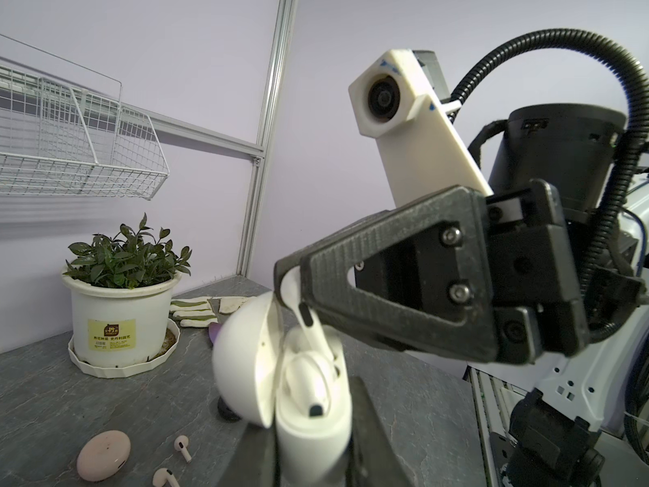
Straight-line distance, the white charging case at pixel <313, 425> to the pink case at pixel <104, 455>: 0.382 metres.
Straight-line distance, the spot at <12, 244> to the spot at <246, 401>: 0.582 metres.
Straight-line distance, the spot at <558, 297> to the spot at <435, 198>: 0.054 metres.
Straight-line distance, the spot at <545, 188> to the spot at <178, 311>: 0.652 metres.
The spot at <12, 244> sits 0.401 metres from the camera.
Measured from the camera, the closer of the white charging case at pixel <313, 425> and the spot at <178, 311> is the white charging case at pixel <313, 425>.
